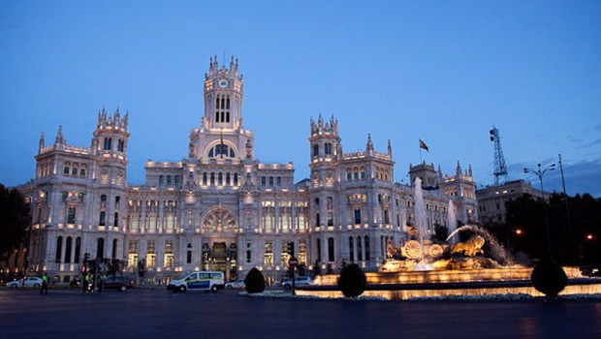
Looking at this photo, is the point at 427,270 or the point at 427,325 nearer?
the point at 427,325

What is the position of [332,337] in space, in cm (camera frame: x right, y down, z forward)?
(91, 488, 1495)

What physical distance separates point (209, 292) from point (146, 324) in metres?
37.3

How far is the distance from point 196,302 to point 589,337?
85.7ft

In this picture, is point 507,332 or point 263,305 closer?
point 507,332

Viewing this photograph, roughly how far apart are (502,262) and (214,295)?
26359mm

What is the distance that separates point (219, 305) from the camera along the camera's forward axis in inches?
1230

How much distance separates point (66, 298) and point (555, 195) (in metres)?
66.5

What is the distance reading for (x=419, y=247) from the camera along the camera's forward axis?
44.6 metres

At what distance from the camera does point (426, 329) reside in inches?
647

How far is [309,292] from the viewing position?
40750 mm

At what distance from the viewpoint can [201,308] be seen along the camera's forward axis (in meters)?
28.6

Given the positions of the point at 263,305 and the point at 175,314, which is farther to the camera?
the point at 263,305

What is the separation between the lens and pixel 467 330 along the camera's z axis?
15953 mm

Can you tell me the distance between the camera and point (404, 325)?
58.2ft

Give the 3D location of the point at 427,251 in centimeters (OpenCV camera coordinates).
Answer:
(1095, 709, 4459)

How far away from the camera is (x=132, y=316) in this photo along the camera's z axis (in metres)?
23.2

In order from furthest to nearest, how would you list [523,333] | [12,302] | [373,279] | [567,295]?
[373,279]
[12,302]
[567,295]
[523,333]

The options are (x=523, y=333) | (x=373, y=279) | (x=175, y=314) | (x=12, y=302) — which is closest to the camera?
(x=523, y=333)

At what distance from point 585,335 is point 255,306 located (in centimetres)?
1887

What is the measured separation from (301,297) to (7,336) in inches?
930

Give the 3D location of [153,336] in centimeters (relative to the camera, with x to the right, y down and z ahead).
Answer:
(-442, 504, 1552)

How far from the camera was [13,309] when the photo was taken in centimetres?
2797
